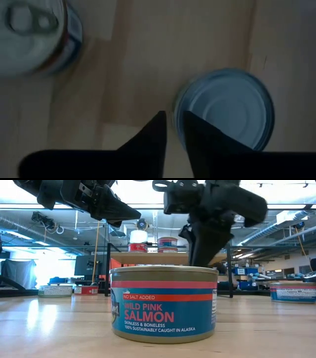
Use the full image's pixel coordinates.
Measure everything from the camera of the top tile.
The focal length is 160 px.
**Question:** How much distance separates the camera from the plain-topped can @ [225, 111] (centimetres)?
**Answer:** 12.4 centimetres, roughly.

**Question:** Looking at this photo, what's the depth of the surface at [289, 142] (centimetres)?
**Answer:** 17.5 centimetres from the camera.

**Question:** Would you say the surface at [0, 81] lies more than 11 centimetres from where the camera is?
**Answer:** Yes

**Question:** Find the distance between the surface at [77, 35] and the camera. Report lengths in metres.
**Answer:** Somewhere near 0.132 metres.

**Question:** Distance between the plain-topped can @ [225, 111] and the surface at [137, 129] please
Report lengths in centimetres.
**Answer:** Roughly 8.2 centimetres in a straight line.

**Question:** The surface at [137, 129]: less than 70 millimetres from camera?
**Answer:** No

